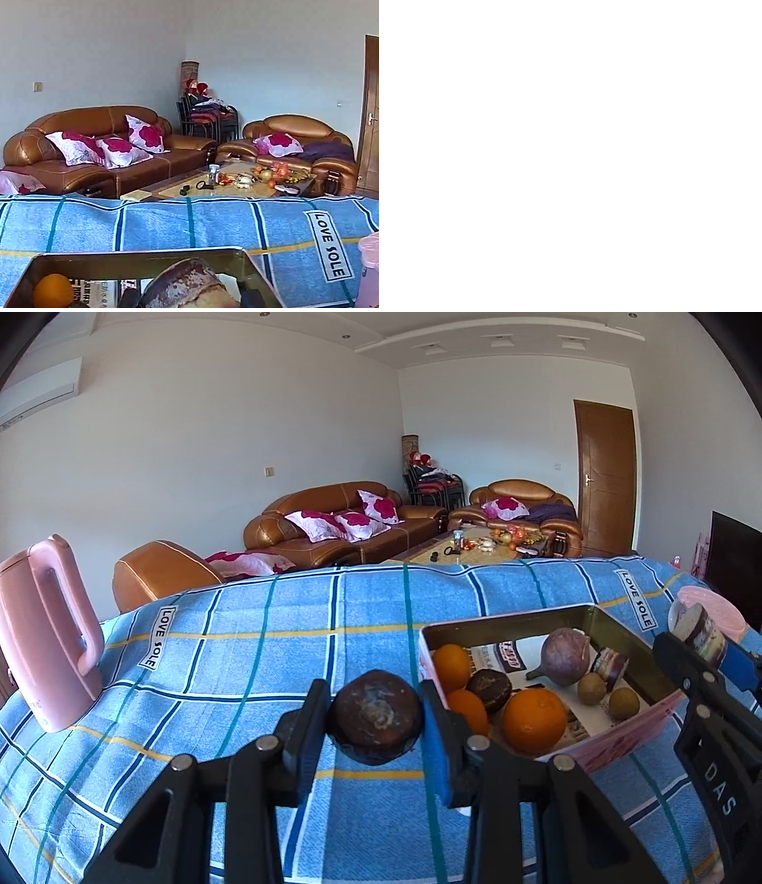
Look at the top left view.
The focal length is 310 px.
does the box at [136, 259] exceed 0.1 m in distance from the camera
yes
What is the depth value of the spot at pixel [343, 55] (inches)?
141.1 in
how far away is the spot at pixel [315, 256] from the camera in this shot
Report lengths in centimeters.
29.9 cm
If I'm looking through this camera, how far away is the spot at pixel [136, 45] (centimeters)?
361.2 cm
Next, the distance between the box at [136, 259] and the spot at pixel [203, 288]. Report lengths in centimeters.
18.7 cm
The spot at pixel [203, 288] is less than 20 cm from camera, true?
yes
